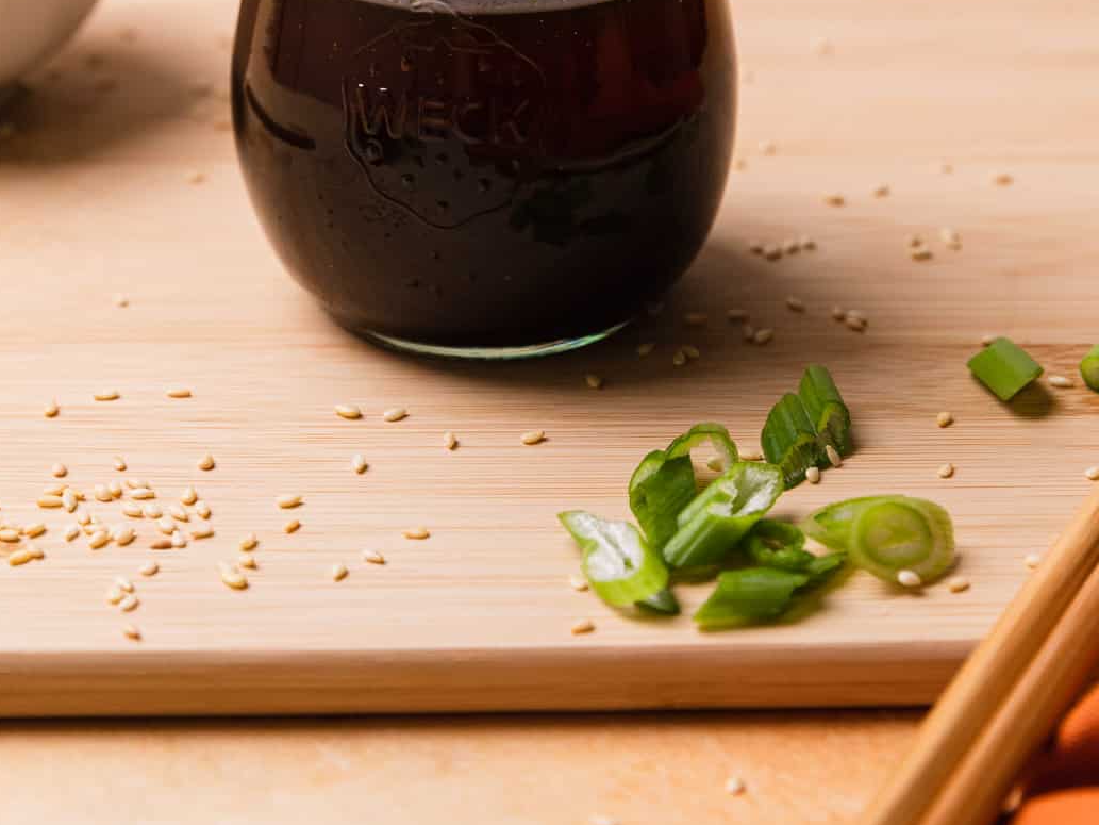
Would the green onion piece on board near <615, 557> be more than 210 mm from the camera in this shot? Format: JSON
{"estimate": true}
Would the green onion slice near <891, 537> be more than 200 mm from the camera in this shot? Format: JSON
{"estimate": true}
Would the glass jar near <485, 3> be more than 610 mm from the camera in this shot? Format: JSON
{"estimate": false}
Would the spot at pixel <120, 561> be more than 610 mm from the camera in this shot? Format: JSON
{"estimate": false}
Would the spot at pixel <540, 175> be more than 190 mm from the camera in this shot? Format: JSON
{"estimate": true}
